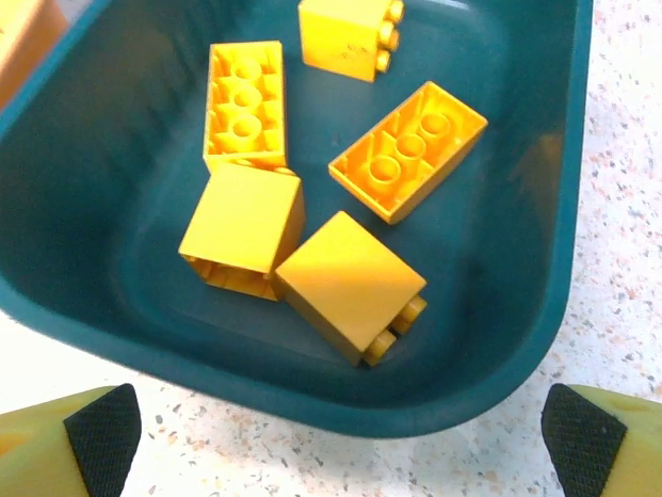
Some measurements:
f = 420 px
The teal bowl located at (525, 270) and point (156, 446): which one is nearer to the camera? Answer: the teal bowl located at (525, 270)
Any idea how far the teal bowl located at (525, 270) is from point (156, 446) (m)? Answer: roughly 0.135 meters
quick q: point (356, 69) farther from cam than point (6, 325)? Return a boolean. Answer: true
